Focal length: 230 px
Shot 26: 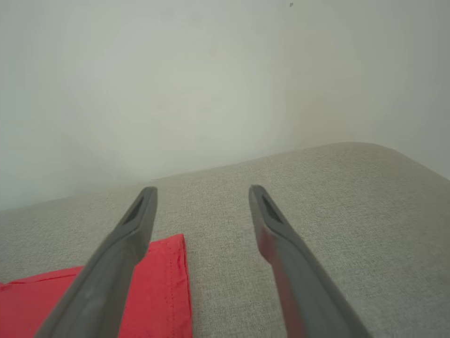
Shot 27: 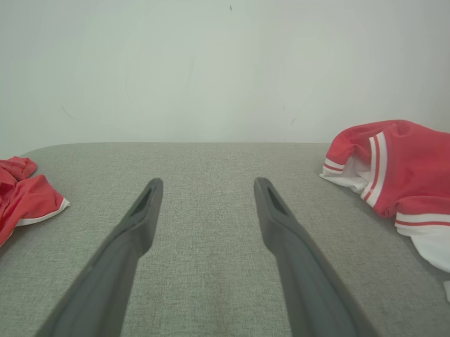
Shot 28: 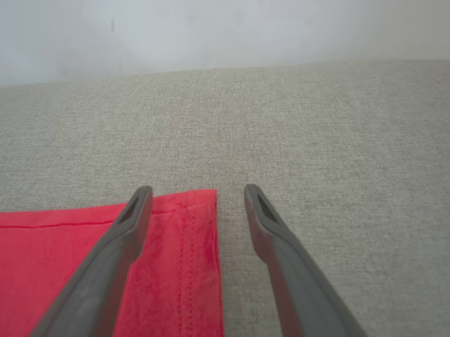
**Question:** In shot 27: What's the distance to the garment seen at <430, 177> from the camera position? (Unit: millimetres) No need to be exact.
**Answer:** About 255 millimetres.

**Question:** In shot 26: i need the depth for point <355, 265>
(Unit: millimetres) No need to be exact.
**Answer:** About 182 millimetres.

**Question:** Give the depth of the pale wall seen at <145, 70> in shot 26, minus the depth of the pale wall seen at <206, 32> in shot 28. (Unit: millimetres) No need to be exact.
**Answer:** 74 millimetres.

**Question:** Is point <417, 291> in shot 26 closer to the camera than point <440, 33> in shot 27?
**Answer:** Yes.

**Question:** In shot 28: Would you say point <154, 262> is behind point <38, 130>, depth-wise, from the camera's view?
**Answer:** No.

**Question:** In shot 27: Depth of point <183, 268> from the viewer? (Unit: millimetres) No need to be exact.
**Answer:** About 203 millimetres.

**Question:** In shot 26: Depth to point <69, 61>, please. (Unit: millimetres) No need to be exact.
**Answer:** About 404 millimetres.

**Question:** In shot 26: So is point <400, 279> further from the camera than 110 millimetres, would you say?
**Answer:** Yes.

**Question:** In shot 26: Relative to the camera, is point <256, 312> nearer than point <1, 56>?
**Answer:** Yes.

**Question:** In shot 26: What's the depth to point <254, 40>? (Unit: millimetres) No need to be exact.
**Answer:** About 429 millimetres.

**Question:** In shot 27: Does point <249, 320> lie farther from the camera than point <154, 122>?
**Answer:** No.

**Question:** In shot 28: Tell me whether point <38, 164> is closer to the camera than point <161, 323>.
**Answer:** No.

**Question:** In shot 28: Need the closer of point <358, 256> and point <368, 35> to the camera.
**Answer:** Point <358, 256>.

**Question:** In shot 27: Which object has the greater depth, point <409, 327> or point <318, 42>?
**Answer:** Point <318, 42>.

